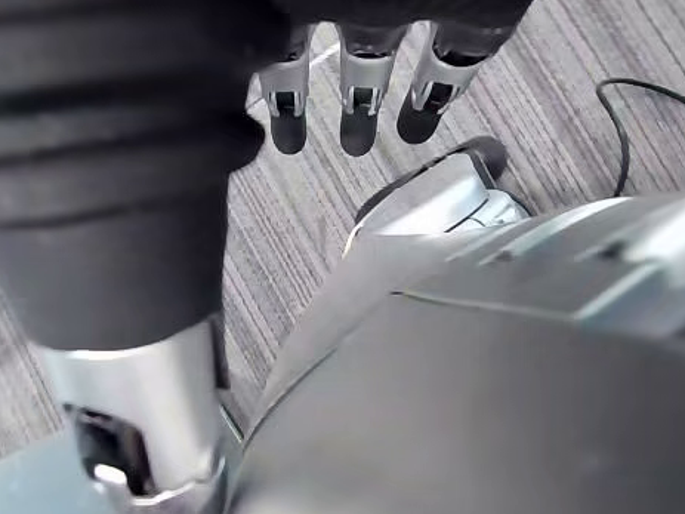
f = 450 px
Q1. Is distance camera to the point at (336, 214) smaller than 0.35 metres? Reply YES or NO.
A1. NO.

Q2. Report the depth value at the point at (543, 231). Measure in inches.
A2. 4.5 inches.

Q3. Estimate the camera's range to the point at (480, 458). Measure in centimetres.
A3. Roughly 7.4 centimetres.

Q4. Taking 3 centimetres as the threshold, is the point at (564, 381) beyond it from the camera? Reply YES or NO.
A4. YES.

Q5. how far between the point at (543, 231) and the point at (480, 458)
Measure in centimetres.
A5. About 6.2 centimetres, straight-line.

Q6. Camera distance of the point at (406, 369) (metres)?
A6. 0.096 metres, roughly.

